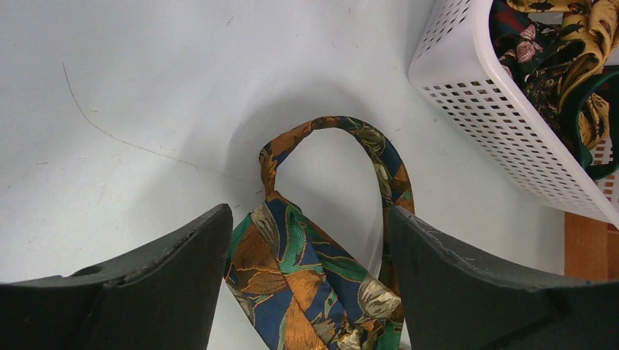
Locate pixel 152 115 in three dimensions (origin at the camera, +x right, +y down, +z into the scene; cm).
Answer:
(-10.2, -3.9, 20.0)

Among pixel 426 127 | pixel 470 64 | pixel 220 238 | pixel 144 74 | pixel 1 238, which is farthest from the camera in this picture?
pixel 426 127

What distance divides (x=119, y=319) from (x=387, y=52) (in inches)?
12.18

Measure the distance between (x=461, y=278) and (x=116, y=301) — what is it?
0.251ft

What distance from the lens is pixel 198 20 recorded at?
8.54 inches

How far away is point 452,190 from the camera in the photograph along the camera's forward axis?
0.349 metres

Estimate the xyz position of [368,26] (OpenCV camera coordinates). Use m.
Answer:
(0.054, -0.142, 0.297)

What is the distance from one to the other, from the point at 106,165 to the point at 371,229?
21.3 cm

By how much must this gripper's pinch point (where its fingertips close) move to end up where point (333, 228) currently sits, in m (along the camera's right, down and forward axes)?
(0.021, 0.027, 0.117)

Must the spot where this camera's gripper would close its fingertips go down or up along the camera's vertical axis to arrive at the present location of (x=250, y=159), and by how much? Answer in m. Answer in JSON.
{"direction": "up", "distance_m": 0.030}

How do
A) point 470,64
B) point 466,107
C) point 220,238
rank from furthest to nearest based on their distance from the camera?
point 466,107, point 470,64, point 220,238

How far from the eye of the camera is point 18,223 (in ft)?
0.543

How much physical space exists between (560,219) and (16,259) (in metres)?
0.627

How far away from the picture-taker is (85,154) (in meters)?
0.182

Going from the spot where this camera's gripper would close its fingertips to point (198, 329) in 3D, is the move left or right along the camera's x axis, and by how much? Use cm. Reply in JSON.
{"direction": "left", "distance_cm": 3.6}

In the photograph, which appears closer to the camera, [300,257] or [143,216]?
[300,257]

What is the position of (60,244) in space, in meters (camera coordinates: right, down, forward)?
(-0.141, 0.039, 0.174)

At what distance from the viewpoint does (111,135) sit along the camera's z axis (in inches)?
7.41

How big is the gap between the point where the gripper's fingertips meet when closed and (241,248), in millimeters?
49

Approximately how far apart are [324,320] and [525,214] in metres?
0.392

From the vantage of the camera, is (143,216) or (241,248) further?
(143,216)

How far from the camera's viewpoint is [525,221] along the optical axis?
1.402ft

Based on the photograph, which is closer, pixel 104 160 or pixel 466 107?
pixel 104 160

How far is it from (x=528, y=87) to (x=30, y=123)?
42.4 cm

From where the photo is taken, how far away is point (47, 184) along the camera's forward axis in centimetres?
17.2

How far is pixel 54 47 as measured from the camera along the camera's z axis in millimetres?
176

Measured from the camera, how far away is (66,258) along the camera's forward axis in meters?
0.175
